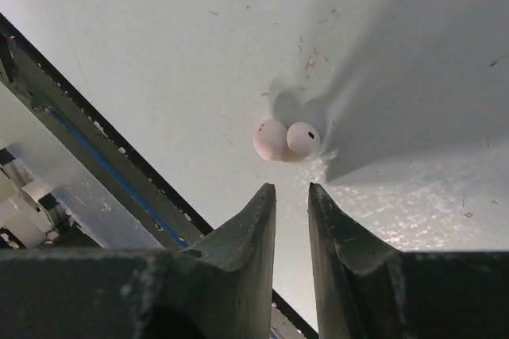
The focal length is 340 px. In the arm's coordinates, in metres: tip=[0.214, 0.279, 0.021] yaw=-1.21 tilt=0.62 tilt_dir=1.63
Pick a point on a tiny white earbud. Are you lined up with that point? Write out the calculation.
Tiny white earbud: at (270, 144)
Going straight down, the gripper lands at: (305, 175)
Offset right in the image ≈ -0.010 m
Offset up in the image ≈ 0.022 m
Image right, in the arm's axes = (cos(yaw), sin(yaw)) = (cos(-1.21), sin(-1.21)) = (0.353, -0.936)
Image up, in the arm's axes = (-sin(yaw), cos(yaw)) = (0.936, 0.353)
Move = offset right · image right + offset up · image up = -0.010 · (0.353, -0.936) + 0.022 · (0.936, 0.353) = (0.017, 0.017) m
Target = tip + move = (0.214, 0.279) + (0.017, 0.017) = (0.231, 0.296) m
Length of the move = √(0.017² + 0.017²) = 0.024 m
Lined up (within 0.02 m)? 0.024 ≥ 0.02, so no
